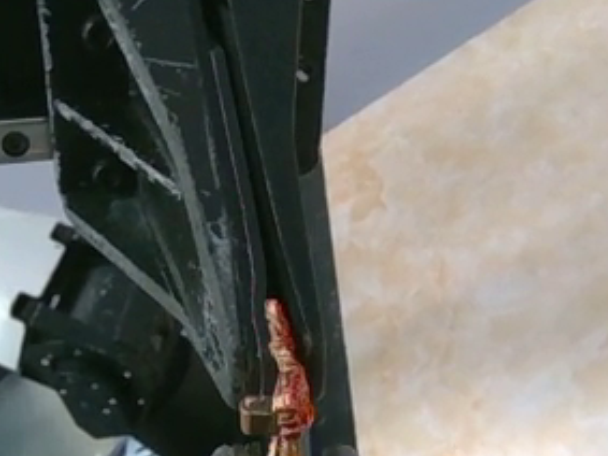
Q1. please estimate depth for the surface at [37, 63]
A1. around 8.2 inches

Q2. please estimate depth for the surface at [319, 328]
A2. around 5.9 inches

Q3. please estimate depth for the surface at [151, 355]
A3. around 17.6 inches

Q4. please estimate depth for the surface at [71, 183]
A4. around 7.9 inches

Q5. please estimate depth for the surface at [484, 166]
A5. around 22.3 inches

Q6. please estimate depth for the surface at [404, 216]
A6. around 22.9 inches

